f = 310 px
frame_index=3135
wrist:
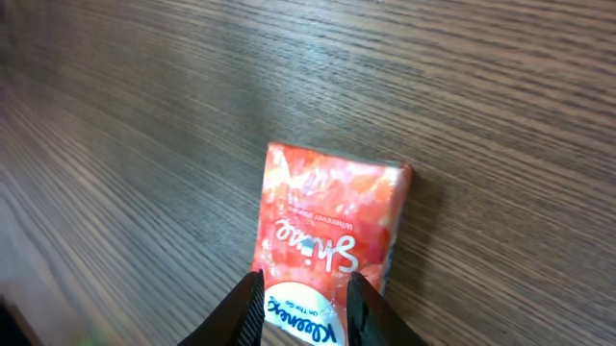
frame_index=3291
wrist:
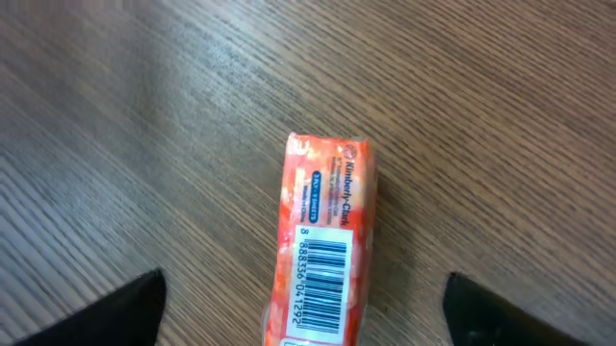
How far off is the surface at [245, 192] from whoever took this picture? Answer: 14.8 cm
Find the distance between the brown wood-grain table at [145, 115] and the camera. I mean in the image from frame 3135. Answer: 20.1 cm
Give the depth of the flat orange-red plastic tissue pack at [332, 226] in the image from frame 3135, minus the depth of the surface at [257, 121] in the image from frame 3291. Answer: -4.2 cm
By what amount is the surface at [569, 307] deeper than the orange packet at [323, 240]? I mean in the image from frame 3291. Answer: 3.6 cm
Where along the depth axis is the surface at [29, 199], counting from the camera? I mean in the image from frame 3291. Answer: 16.8 cm
